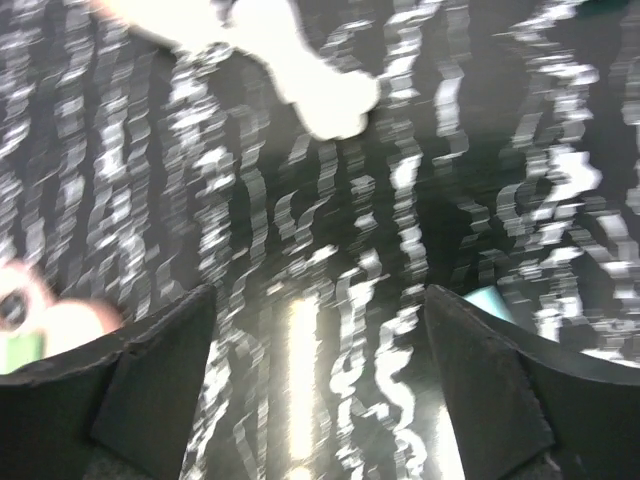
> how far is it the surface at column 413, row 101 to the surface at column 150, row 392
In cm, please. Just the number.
30.9
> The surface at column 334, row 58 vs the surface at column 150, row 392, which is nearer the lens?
surface at column 150, row 392
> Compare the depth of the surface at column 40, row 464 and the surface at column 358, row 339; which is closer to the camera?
surface at column 40, row 464
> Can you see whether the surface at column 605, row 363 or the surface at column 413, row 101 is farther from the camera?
surface at column 413, row 101
